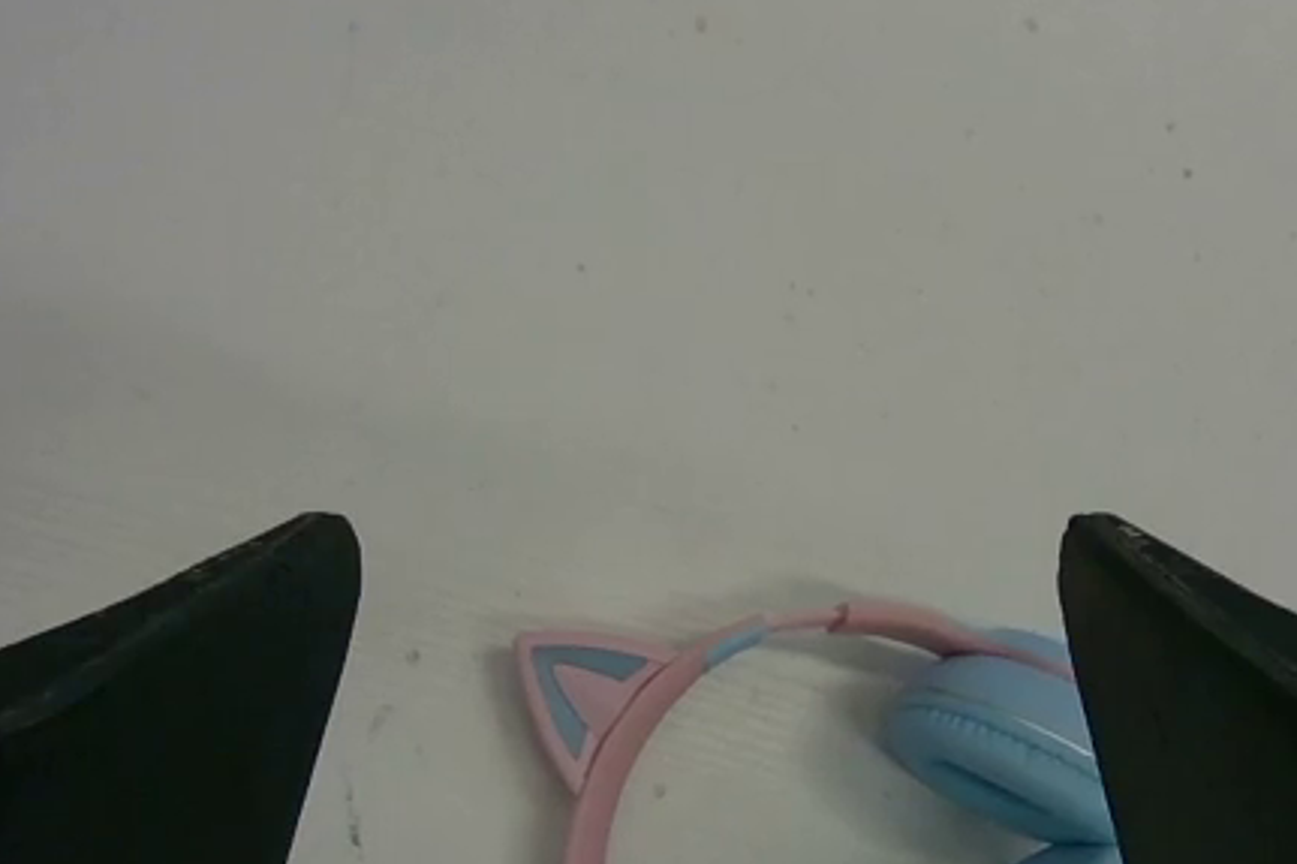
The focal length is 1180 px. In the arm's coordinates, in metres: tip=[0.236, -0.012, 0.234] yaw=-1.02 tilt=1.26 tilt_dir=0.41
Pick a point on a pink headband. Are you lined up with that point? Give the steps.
Pink headband: pixel (612, 684)
Spot straight below the gripper: (441, 710)
Error right in the picture ~ 0.052 m
Error up in the picture ~ 0.009 m
Picture right, in the arm's axes = (cos(yaw), sin(yaw)) = (cos(-1.02), sin(-1.02)) = (0.523, -0.852)
Picture up, in the arm's axes = (-sin(yaw), cos(yaw)) = (0.852, 0.523)
Move = error right * picture right + error up * picture up = 0.052 * (0.523, -0.852) + 0.009 * (0.852, 0.523) = (0.035, -0.040) m
Target = tip + move = (0.236, -0.012) + (0.035, -0.040) = (0.271, -0.052) m
Length of the move = sqrt(0.035**2 + (-0.040)**2) = 0.053 m
Lined up (within 0.02 m)? 0.053 >= 0.02, so no
